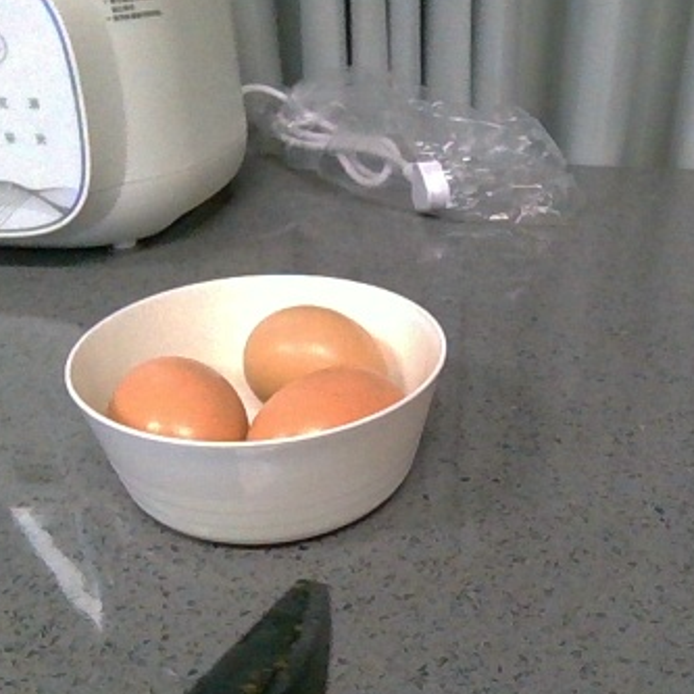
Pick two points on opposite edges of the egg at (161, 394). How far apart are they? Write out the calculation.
Real span ~ 3.9 cm
Opposite edges: (116, 388), (242, 406)
Span in pixels = sqrt((242 - 116)**2 + (406 - 388)**2) = 127 px
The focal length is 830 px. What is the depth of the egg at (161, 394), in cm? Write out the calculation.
Distance from the camera = focal length * real span / span in pixels = 830 * 3.9 / 127 = 25.5 cm
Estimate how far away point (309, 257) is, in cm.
46.8
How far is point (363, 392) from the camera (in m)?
0.25
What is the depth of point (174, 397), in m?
0.25
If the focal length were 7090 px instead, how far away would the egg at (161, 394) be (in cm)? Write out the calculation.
Distance from the camera = focal length * real span / span in pixels = 7090 * 3.9 / 127 = 217.7 cm
